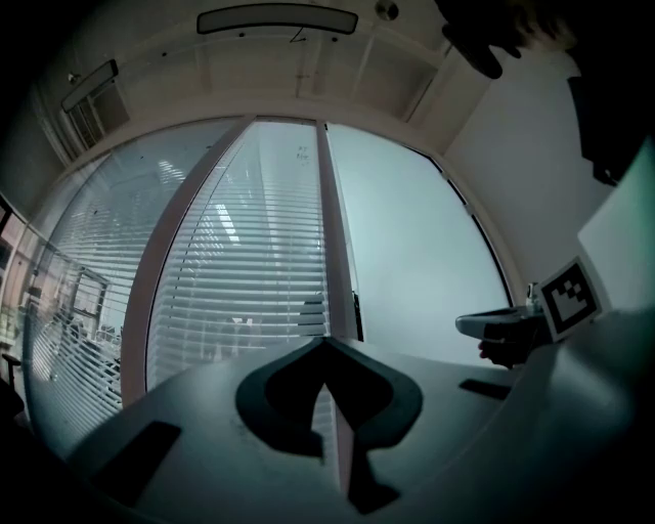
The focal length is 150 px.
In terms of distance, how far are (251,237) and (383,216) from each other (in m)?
0.40

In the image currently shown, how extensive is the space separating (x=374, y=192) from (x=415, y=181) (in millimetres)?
349

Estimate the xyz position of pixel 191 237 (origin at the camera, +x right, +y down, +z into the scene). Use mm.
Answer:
(-344, -62, 311)

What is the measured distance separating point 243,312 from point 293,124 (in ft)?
3.29

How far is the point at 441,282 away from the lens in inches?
16.56

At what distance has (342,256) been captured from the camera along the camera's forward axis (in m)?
0.36

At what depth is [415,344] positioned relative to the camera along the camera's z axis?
1.038ft

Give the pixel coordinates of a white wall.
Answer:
[531, 184]

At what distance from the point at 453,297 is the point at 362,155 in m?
0.74

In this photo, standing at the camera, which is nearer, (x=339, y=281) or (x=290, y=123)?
(x=339, y=281)

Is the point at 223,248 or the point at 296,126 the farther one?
the point at 296,126

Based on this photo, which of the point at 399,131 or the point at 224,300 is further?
the point at 399,131

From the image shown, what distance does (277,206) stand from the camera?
407mm

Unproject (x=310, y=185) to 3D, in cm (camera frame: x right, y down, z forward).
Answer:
(-5.8, -24.9, 46.6)

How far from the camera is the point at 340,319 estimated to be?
0.978 ft

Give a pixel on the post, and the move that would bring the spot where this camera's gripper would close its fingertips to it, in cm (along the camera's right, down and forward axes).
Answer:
(337,256), offset (1.2, -6.8, 24.9)

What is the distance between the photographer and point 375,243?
0.42 m

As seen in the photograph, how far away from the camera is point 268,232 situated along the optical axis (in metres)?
0.37

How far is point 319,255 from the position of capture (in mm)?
362
